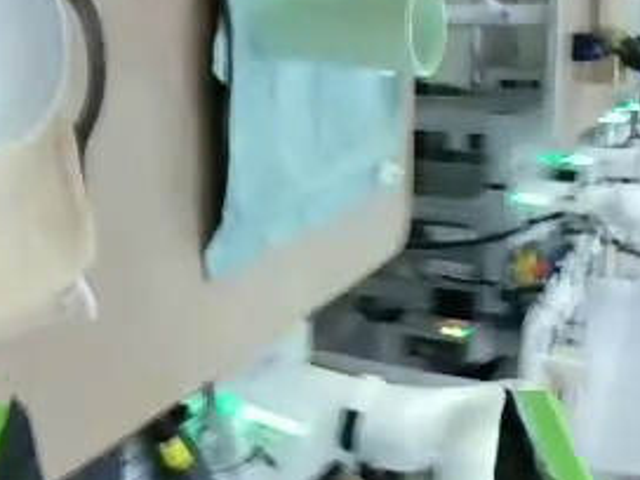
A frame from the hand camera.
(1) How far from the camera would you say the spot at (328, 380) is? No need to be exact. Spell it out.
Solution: One thousand one hundred sixteen millimetres.
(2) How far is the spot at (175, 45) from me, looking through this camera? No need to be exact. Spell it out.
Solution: Six hundred seventy-three millimetres.
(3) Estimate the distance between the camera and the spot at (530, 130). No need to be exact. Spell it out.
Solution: Two thousand nine hundred forty-four millimetres.
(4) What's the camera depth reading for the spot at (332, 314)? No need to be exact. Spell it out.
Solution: Three thousand eighty-two millimetres.
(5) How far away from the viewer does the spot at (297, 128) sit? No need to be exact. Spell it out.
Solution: Eight hundred fifty-two millimetres.
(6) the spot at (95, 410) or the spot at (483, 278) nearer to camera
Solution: The spot at (95, 410).
